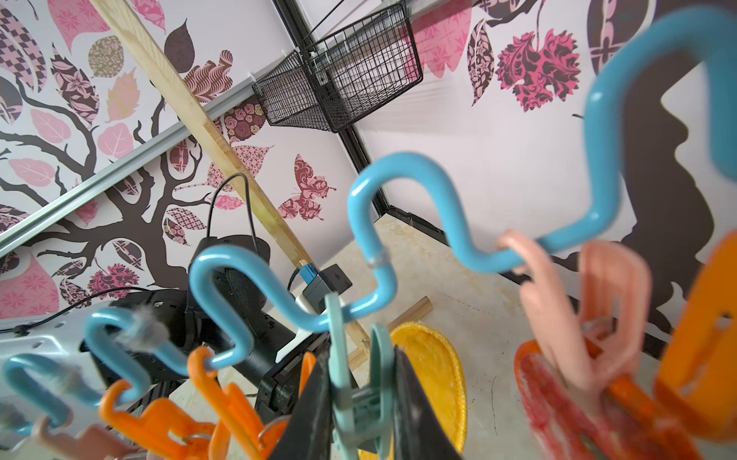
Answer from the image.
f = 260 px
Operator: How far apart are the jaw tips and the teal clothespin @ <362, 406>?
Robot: 12 millimeters
